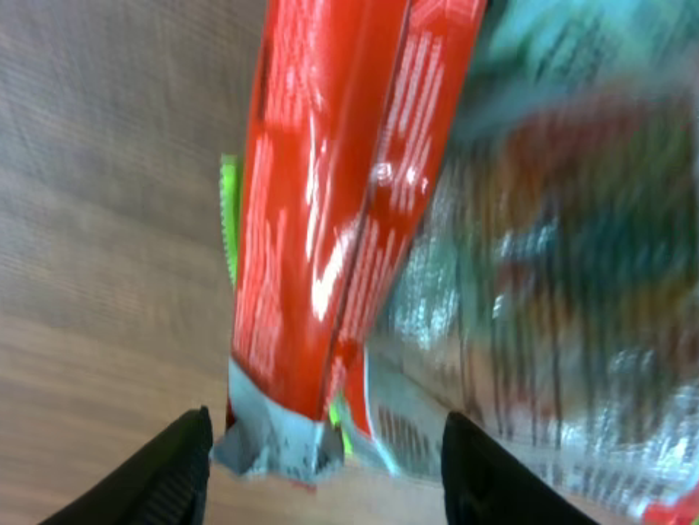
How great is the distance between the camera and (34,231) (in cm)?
11.4

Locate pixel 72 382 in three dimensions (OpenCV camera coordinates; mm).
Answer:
(-89, 38, 146)

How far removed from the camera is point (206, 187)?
11.1cm

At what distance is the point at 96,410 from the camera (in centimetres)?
15.5

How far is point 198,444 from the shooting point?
8.5 centimetres

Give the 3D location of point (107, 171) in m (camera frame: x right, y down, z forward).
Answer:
(-0.056, -0.021, 0.106)

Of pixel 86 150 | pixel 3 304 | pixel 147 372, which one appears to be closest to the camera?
pixel 86 150

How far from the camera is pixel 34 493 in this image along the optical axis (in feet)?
0.596

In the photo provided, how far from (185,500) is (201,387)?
76mm

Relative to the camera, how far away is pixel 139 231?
0.116 m

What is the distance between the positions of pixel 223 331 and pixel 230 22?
0.084 meters

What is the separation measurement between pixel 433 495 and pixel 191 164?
0.559ft

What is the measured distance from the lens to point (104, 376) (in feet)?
0.479

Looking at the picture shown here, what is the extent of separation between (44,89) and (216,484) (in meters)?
0.154

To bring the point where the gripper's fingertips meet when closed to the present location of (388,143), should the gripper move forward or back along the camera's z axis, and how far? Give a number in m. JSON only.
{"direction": "back", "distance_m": 0.022}

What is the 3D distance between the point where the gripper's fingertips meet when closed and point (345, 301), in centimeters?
3.1

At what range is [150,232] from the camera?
4.60 inches

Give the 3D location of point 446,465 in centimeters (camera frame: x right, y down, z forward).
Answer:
(1.8, 3.9, 9.1)

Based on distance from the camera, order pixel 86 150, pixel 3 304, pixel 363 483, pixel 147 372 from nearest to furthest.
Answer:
pixel 86 150 < pixel 3 304 < pixel 147 372 < pixel 363 483

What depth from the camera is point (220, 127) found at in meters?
0.103

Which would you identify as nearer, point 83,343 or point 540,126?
point 540,126

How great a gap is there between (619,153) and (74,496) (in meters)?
0.219

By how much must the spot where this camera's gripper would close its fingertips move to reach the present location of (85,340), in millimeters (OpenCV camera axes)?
(-74, -11, 41)

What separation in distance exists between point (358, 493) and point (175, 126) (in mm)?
164

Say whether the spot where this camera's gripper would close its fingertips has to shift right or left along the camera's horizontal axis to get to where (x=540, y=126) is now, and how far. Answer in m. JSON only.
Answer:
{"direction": "right", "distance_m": 0.038}

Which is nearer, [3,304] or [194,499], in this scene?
[194,499]
